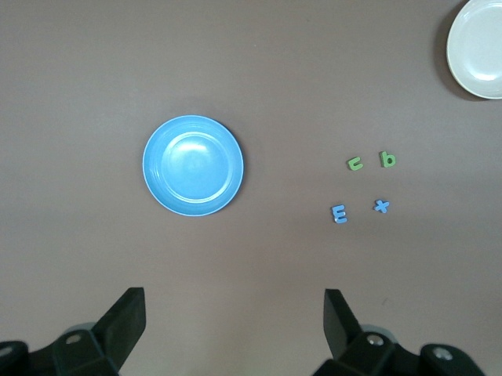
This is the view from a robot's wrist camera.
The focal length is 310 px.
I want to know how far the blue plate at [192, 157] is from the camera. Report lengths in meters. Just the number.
0.615
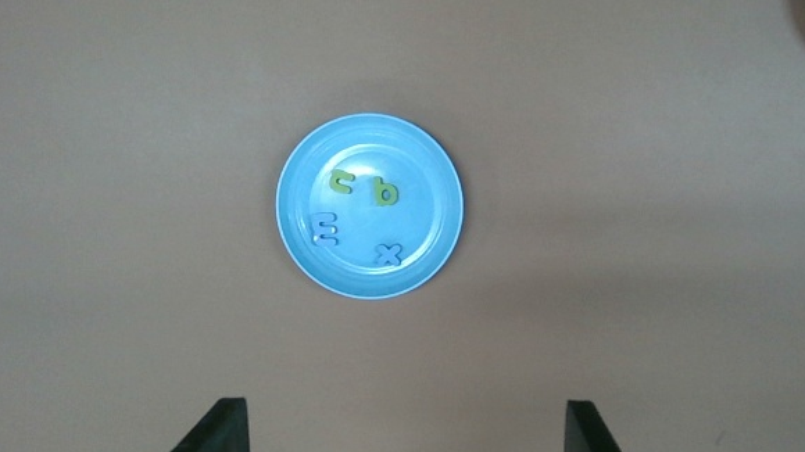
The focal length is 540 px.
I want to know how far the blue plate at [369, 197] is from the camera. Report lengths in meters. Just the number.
0.594
